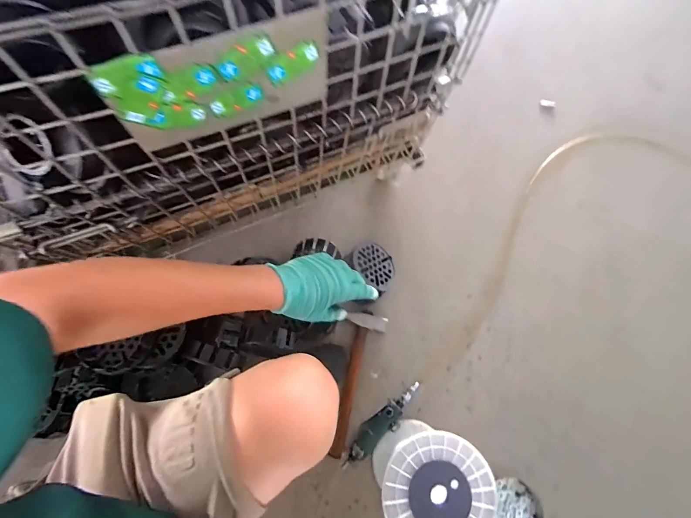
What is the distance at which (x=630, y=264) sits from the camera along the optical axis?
2.631 feet

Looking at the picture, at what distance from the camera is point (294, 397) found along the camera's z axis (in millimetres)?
348

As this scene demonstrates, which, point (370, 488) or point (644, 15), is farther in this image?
point (644, 15)

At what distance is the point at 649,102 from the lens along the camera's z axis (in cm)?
103.4

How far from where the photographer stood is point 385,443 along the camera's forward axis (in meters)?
0.75

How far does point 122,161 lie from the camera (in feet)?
1.46

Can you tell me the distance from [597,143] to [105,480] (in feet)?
4.17

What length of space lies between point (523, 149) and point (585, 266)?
407 mm

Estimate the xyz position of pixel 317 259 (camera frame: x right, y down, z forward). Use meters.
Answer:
(-0.042, 0.001, 0.503)

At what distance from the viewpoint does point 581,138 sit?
1.00 m

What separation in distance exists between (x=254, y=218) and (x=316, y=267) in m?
0.36

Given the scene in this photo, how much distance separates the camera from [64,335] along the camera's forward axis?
322mm

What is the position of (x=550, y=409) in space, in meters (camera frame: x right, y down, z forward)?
(0.480, 0.353, 0.799)

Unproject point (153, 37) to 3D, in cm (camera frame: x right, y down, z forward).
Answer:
(-22.5, -25.9, 39.9)

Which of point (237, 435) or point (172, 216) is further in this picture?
point (172, 216)

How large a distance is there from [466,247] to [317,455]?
2.260ft

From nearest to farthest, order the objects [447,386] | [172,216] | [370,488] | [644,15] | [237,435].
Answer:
[237,435]
[172,216]
[370,488]
[447,386]
[644,15]

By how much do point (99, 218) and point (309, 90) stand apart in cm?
38.0

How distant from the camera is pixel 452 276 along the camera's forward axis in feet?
2.93

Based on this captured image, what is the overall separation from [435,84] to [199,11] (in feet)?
1.24

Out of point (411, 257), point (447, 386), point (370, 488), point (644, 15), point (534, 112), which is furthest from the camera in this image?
point (644, 15)

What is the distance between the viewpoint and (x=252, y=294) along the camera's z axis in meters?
0.43

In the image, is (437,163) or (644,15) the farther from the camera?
(644,15)
